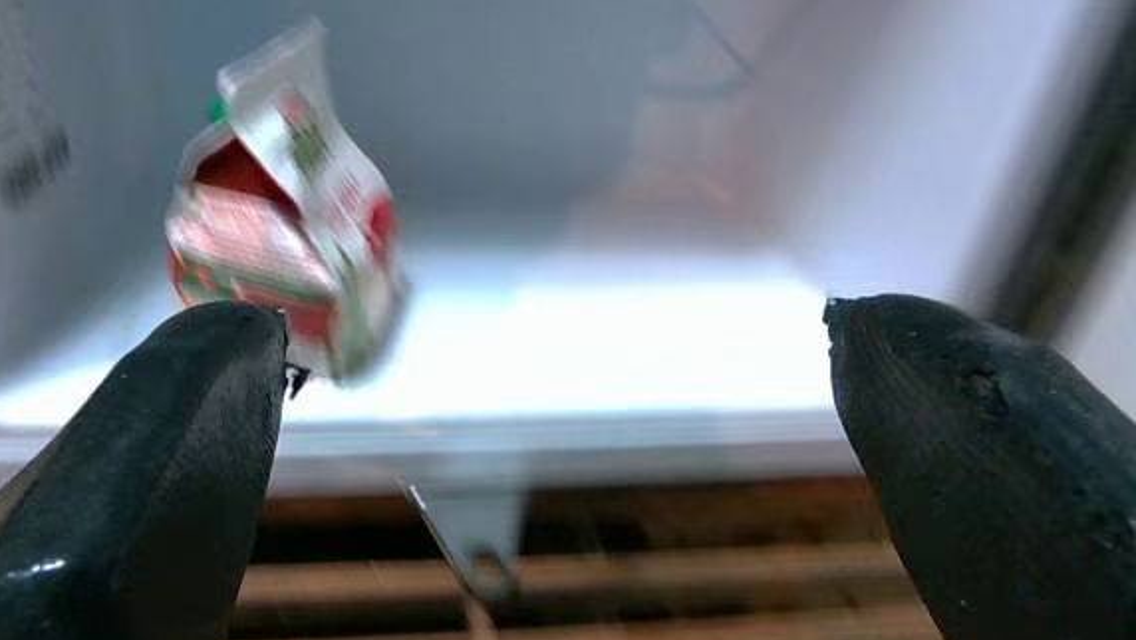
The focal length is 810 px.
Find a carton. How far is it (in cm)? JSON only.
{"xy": [284, 231], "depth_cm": 25.1}
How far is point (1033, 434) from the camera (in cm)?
6.5
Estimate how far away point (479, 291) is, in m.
0.345
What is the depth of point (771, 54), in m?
0.420
